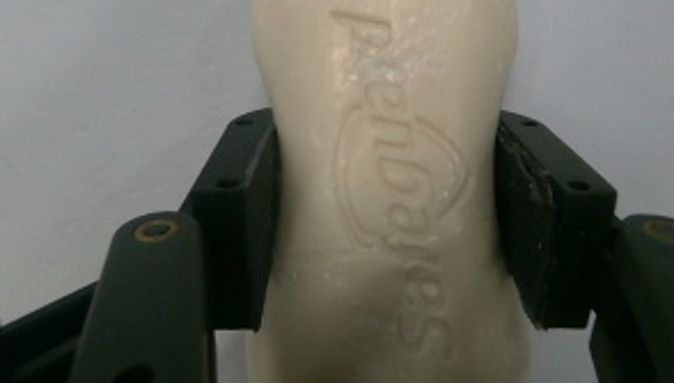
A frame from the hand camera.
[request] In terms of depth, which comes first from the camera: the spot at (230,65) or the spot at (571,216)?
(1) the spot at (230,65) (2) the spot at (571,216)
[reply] 2
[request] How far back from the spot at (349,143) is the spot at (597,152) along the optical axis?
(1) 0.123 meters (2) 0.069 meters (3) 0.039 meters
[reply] 3
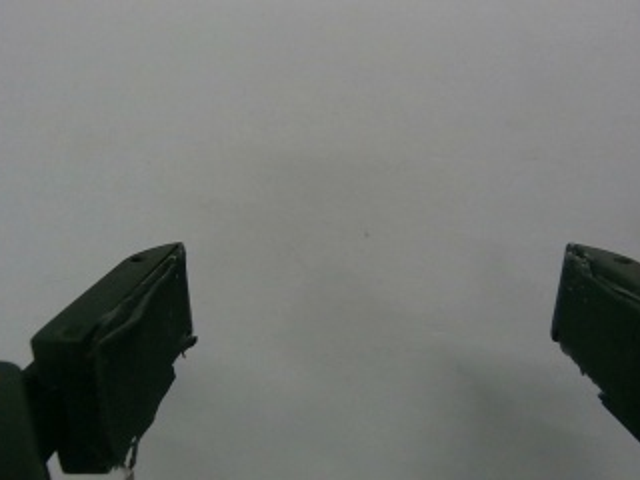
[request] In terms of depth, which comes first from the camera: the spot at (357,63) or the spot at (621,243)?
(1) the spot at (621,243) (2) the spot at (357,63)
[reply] 1
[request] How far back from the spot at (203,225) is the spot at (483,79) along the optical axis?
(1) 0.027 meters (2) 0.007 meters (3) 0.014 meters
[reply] 1
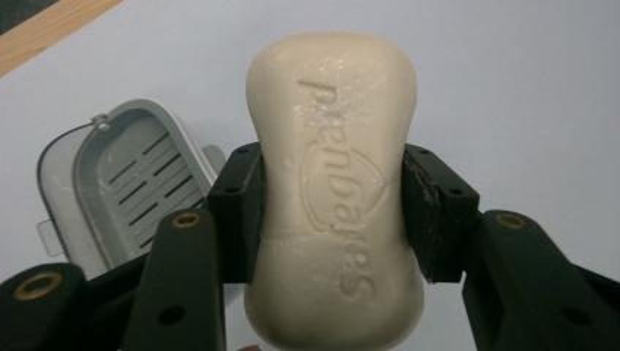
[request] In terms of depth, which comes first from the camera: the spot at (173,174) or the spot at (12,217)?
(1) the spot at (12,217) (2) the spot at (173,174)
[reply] 2
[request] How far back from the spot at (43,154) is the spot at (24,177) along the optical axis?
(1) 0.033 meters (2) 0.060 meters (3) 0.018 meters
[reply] 2
